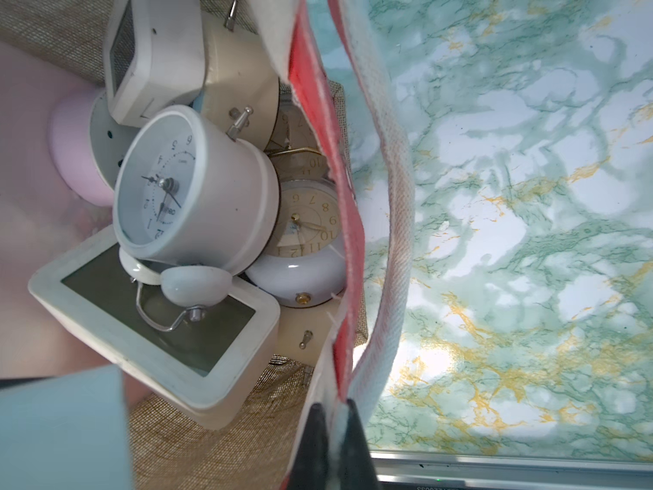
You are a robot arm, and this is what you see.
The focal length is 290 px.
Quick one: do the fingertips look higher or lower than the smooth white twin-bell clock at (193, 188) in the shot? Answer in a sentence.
In the shot, the fingertips appear lower than the smooth white twin-bell clock at (193, 188).
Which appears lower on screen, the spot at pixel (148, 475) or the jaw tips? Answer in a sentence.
In the photo, the spot at pixel (148, 475) appears lower than the jaw tips.
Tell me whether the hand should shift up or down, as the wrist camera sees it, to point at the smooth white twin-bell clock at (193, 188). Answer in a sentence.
In the camera picture, the vertical way to aim at the smooth white twin-bell clock at (193, 188) is up.
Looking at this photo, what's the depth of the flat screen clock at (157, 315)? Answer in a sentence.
From the viewpoint of this photo, the flat screen clock at (157, 315) is 16.7 cm away.
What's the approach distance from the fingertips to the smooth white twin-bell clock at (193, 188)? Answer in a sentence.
In the gripper's forward direction, the gap from the tips to the smooth white twin-bell clock at (193, 188) measures 7.3 cm.
